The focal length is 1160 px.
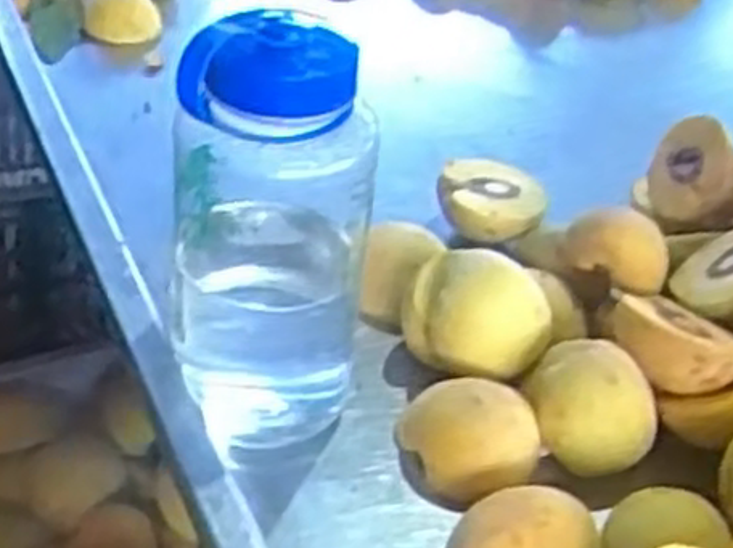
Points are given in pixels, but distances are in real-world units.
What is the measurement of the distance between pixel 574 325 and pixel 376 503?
0.519 feet

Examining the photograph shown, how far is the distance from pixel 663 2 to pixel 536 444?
682 mm

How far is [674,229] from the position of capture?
0.723 meters

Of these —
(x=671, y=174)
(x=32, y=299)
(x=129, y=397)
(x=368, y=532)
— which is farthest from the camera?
(x=32, y=299)

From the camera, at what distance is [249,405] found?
59.6 centimetres

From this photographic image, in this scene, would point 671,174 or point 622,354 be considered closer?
point 622,354

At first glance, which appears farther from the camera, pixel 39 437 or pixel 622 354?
pixel 39 437

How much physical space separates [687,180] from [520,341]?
19.5 cm

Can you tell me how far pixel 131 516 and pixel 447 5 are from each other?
607 millimetres

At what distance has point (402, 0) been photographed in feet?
3.670

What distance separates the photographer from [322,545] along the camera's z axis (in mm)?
544

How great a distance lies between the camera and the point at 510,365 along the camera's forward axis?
0.614 metres

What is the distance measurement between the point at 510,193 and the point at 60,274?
542 mm

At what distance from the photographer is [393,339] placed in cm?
66.7

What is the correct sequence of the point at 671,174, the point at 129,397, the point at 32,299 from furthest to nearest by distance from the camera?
the point at 32,299, the point at 129,397, the point at 671,174

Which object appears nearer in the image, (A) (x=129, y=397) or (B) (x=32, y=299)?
(A) (x=129, y=397)

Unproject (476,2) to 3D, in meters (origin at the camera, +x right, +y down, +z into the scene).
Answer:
(0.106, -0.261, 1.116)

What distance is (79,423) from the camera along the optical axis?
0.794 meters

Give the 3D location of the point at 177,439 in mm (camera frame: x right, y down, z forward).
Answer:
(-86, 76, 531)

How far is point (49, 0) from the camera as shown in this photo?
984 millimetres

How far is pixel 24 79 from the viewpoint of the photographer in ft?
2.544

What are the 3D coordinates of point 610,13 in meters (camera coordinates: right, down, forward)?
(0.233, -0.249, 1.112)

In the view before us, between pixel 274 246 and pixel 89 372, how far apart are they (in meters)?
0.285
